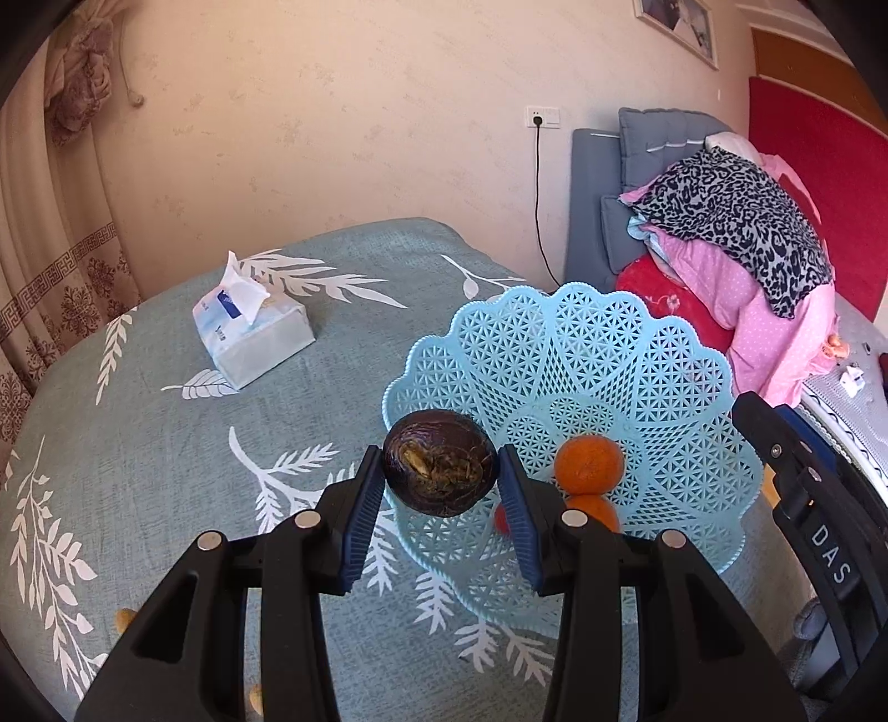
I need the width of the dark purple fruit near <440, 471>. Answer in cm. 3.7 cm
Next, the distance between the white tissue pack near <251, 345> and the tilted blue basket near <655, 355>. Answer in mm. 311 mm
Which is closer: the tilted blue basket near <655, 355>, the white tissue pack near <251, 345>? the tilted blue basket
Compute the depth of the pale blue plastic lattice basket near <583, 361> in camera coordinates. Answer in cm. 23.2 cm
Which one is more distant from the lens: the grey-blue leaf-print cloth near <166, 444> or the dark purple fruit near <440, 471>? the grey-blue leaf-print cloth
